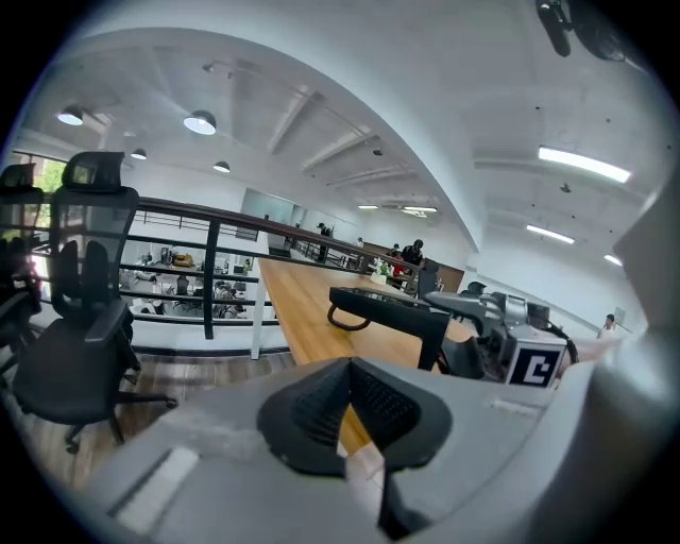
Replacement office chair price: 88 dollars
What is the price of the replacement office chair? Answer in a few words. 88 dollars
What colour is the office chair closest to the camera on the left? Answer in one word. Black
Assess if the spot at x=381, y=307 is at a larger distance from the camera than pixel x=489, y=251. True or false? False
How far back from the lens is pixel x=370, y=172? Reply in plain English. Roughly 4.25 m.
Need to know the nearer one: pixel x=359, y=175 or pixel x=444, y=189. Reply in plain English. Closer: pixel x=444, y=189
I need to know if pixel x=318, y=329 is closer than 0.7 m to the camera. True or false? True
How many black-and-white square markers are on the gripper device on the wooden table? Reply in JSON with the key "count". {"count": 1}
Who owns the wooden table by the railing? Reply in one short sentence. I can't tell from the photo who owns it.
